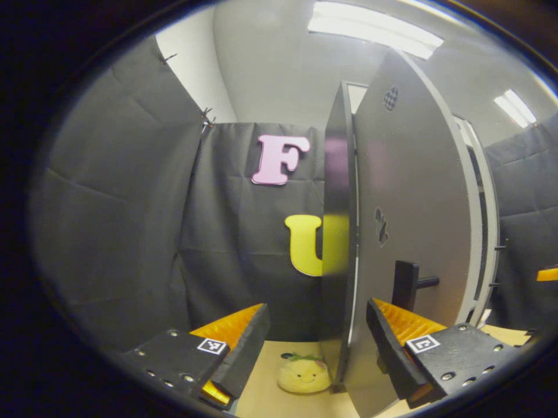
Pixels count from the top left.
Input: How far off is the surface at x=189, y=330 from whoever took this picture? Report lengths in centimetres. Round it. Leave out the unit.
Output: 62
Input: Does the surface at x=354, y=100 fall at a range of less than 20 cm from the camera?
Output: No
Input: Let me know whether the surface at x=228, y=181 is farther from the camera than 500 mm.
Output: Yes
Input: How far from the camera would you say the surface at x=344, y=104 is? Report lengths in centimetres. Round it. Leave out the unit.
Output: 40
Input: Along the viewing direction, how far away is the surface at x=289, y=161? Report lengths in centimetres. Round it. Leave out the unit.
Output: 96
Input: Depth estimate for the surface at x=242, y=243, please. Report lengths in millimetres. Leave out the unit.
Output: 868
